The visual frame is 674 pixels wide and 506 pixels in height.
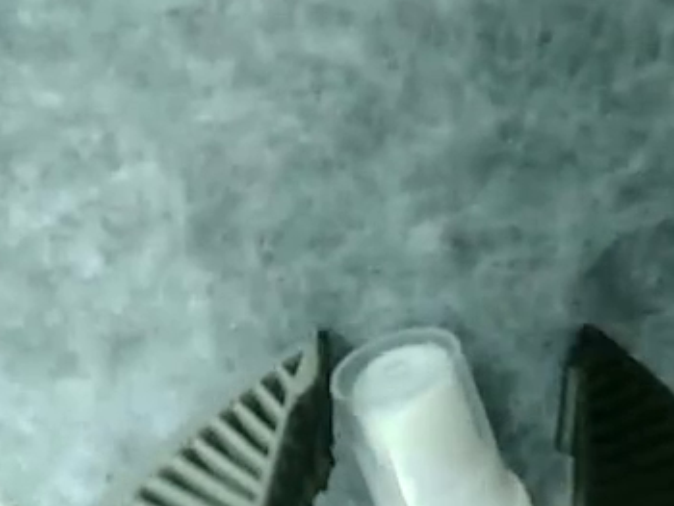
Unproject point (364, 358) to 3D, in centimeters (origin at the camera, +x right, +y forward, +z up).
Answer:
(0.4, 12.5, -1.5)

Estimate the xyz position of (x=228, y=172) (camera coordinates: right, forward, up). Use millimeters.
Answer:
(-15, 124, 11)

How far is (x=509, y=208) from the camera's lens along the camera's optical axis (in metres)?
0.122

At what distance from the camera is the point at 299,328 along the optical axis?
0.434ft

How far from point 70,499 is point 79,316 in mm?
34

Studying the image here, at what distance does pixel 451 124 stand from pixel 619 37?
0.025 meters

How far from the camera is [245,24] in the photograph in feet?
0.379

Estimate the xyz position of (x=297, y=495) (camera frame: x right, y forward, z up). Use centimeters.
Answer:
(-0.5, 11.1, -3.1)

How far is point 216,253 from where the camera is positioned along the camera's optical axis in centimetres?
12.8

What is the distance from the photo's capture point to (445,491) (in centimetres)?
11.7

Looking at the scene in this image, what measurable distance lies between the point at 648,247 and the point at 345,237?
4.4cm

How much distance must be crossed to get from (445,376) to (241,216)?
37 millimetres

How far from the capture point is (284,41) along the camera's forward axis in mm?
116

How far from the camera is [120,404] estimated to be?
0.140 meters

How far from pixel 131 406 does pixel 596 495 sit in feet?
0.244

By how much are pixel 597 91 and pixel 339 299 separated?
0.048 meters

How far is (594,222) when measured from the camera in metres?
0.122

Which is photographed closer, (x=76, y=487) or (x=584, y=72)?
(x=584, y=72)

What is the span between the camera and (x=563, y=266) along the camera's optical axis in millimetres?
125
